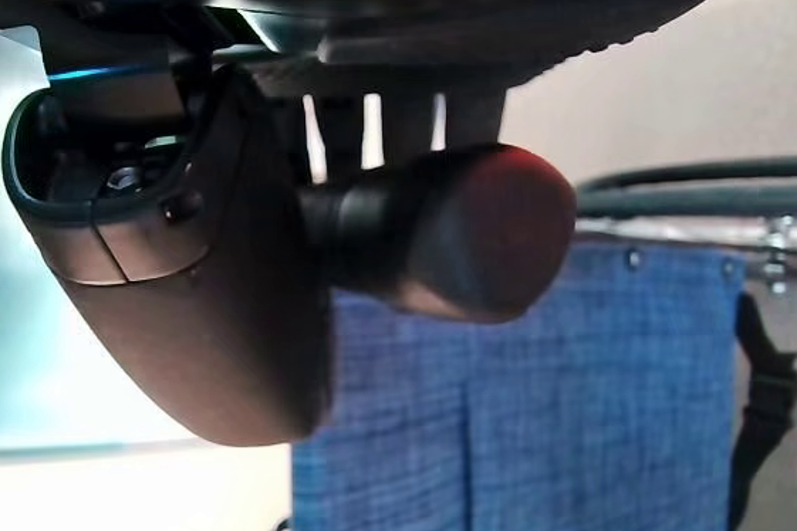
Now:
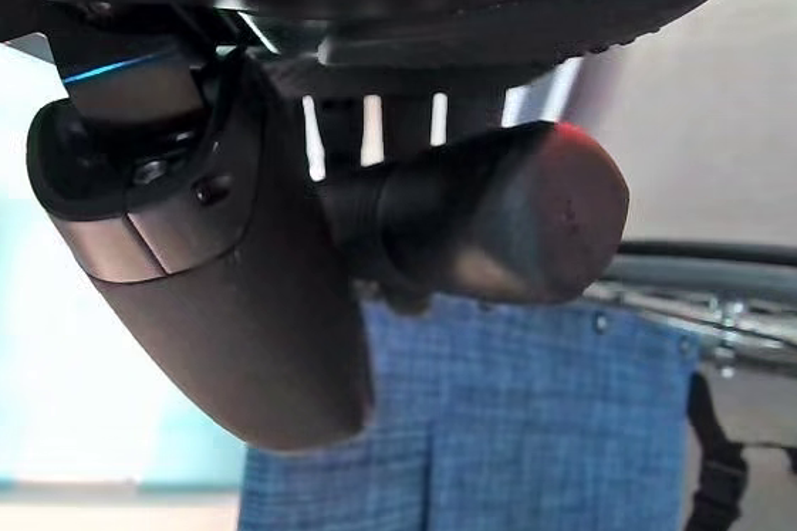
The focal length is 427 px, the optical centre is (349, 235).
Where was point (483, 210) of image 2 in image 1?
moved
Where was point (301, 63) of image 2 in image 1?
on the gripper
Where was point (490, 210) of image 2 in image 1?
moved
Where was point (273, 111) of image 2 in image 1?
on the gripper
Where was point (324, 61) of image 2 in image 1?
on the gripper
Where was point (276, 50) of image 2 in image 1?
on the gripper
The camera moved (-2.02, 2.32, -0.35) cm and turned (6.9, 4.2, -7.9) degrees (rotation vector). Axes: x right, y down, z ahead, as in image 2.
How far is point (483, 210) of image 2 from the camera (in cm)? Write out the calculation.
Same point in image 1: it moved, so can't triangulate
Estimated depth ≈ 7.3 cm
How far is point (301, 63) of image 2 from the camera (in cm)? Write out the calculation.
Same point in image 1: it moves with the camera, so can't triangulate
Estimated depth ≈ 7.2 cm
